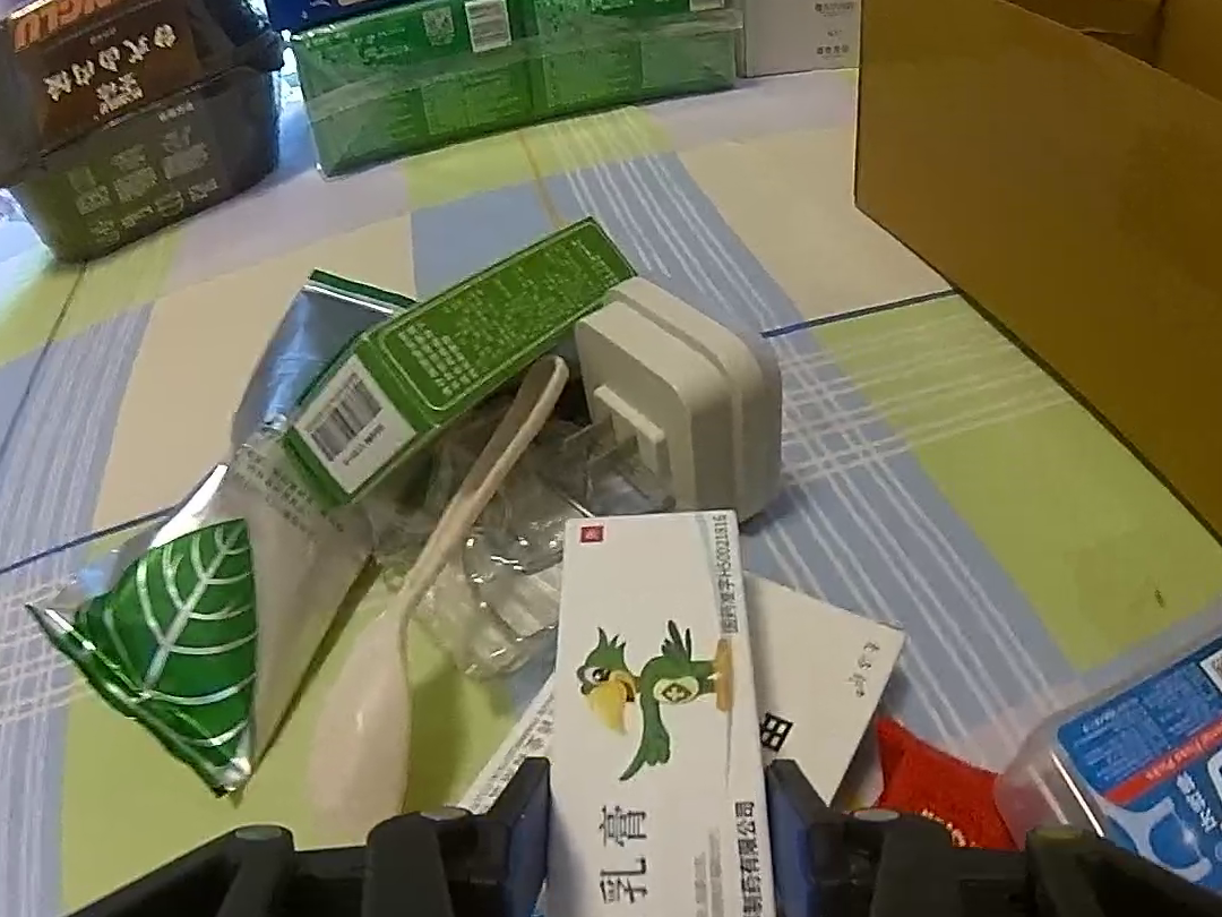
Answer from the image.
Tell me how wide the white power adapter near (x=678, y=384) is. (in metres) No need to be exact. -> Approximately 0.04 m.
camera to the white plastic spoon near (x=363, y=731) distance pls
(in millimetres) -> Approximately 185 mm.
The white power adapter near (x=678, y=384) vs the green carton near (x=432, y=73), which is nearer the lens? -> The white power adapter.
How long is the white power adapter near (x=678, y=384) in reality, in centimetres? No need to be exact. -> Approximately 7 cm.
